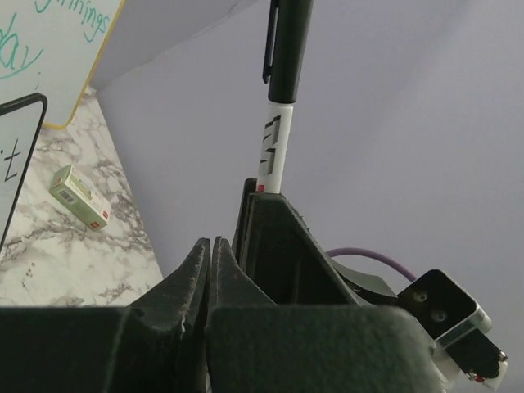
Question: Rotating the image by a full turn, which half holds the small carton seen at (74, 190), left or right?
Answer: left

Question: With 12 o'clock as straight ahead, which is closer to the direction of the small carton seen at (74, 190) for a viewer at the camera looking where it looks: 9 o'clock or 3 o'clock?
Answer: 9 o'clock

